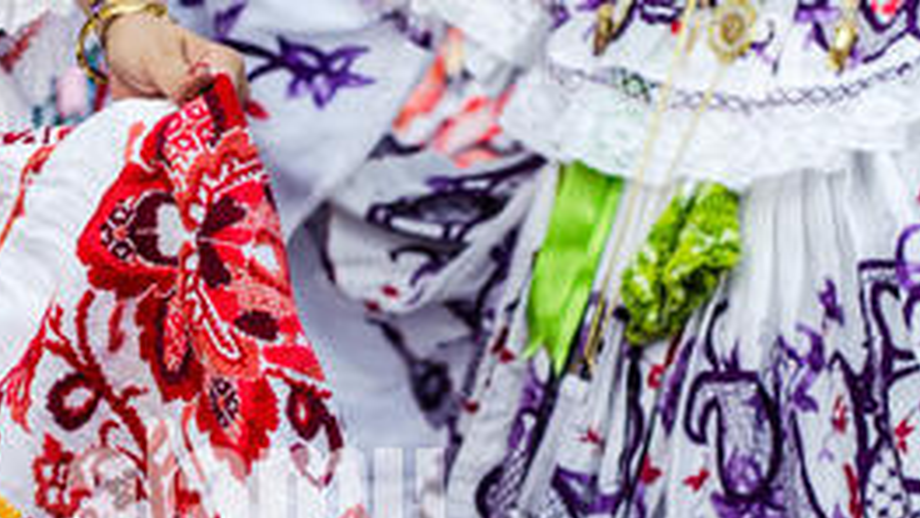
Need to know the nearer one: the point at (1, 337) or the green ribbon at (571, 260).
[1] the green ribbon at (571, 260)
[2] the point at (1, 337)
2
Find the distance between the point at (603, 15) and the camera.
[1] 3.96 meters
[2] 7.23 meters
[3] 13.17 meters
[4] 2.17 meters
4
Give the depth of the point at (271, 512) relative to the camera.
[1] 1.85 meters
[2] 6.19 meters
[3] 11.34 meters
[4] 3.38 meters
1
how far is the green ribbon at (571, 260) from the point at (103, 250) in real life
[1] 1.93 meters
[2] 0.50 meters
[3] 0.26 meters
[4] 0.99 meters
2
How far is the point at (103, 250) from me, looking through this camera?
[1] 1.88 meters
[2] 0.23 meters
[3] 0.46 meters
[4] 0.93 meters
1
